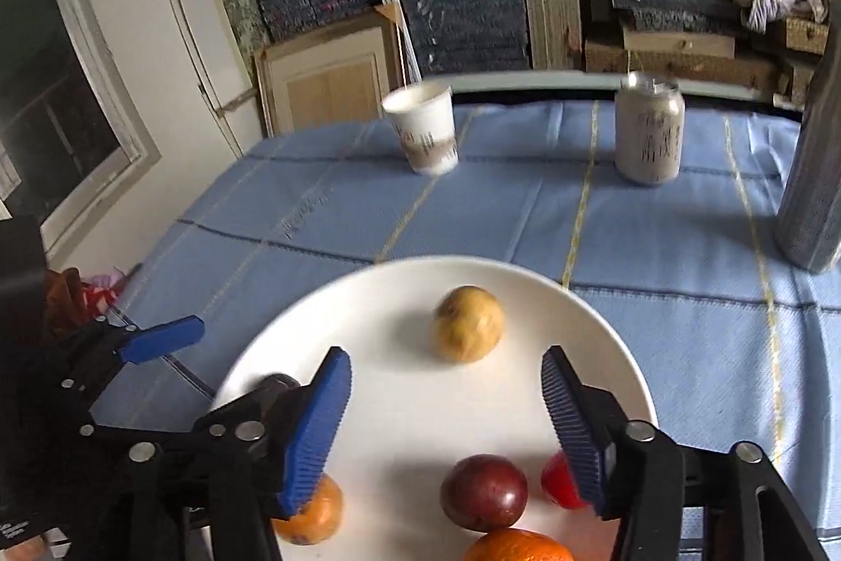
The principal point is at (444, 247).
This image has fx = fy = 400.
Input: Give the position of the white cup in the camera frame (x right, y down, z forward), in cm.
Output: (-2.8, -13.8, 36.2)
